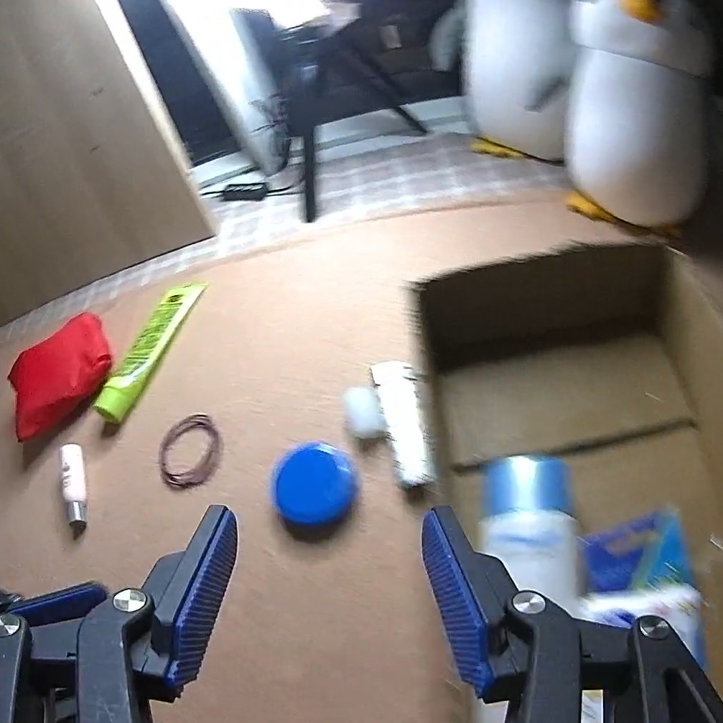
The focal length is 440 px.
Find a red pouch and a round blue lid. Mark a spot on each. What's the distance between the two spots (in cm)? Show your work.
Red pouch: at (64, 368), depth ≈ 36.3 cm
Round blue lid: at (315, 479), depth ≈ 25.4 cm
Difference across the image ≈ 25.1 cm
Depth difference = 36.3 - 25.4 = 10.9 cm
Straight-line distance = √(difference across the image² + depth difference²) = √(25.1² + 10.9²) = 27.4 cm
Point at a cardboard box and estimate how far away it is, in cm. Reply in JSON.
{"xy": [602, 359], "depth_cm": 23.8}
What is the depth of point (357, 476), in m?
0.262
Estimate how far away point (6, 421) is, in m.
0.426
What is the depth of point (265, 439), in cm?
29.6
